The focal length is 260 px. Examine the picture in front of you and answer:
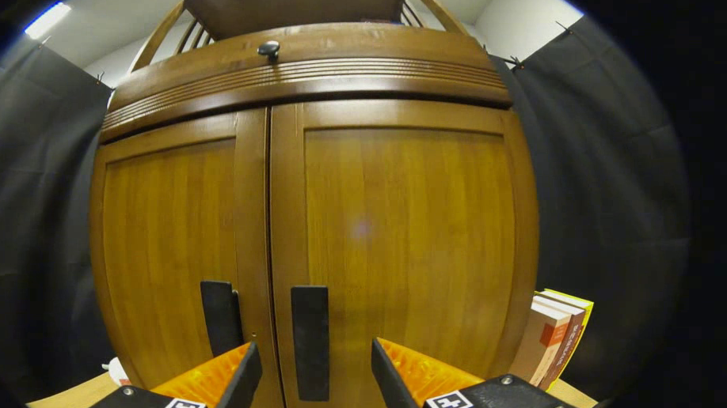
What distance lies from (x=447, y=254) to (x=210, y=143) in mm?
274

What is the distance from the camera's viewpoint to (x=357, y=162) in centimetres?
23.5

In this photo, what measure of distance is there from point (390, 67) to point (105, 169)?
0.389 m

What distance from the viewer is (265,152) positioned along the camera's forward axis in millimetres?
229

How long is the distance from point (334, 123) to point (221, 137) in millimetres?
119

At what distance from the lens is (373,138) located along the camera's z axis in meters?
0.238

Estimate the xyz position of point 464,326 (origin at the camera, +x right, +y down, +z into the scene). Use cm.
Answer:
(11.5, 14.2, 22.5)

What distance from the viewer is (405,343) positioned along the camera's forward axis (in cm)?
22.0

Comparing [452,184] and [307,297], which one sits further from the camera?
[452,184]

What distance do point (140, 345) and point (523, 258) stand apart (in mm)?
503

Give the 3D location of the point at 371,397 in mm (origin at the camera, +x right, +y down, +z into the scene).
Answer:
(26, 248, 210)

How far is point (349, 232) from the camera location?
0.228m

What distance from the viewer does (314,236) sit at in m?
0.225

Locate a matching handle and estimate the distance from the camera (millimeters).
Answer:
[219, 319], 176 millimeters

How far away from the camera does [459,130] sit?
0.244 m

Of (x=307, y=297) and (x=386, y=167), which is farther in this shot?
(x=386, y=167)

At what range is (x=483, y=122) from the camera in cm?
24.7
